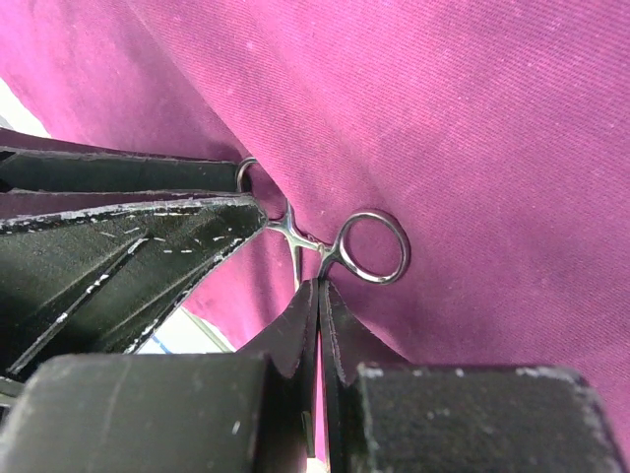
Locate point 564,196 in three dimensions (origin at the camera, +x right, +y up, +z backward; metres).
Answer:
(0.050, 0.010, -0.080)

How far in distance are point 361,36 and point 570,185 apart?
0.06m

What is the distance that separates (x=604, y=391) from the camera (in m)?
0.10

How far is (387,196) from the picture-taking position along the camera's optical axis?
107mm

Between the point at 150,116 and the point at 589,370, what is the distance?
6.78 inches

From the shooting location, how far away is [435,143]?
0.298ft

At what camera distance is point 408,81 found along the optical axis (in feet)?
0.29

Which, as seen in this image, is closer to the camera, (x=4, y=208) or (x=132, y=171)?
(x=4, y=208)

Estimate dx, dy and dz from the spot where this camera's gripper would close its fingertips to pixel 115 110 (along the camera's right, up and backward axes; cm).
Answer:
(-9.1, 7.6, -2.1)

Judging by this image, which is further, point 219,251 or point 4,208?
point 219,251

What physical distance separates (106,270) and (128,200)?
2.1cm

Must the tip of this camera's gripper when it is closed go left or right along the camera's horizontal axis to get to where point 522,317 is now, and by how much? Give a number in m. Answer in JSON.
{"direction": "right", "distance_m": 0.054}

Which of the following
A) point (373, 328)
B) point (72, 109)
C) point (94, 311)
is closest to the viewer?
point (94, 311)

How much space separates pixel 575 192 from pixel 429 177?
3.1cm

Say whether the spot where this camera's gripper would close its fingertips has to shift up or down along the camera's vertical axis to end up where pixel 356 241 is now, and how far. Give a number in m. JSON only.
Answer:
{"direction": "up", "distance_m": 0.018}

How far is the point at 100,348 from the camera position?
4.72 inches

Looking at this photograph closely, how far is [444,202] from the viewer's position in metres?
0.10

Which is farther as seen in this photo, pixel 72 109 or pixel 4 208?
pixel 72 109

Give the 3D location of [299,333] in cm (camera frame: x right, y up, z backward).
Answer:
(-0.5, -2.1, -9.2)

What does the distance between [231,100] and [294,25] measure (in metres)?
0.04

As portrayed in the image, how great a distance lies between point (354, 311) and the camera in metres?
0.14

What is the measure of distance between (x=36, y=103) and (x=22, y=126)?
0.07 metres

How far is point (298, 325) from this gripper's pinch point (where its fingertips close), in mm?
53

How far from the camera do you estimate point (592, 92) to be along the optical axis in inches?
2.69

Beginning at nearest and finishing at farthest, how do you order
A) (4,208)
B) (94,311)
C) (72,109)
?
(4,208) < (94,311) < (72,109)

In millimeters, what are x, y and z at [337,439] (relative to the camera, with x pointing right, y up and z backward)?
(2, -31, -61)

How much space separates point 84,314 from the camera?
0.370 feet
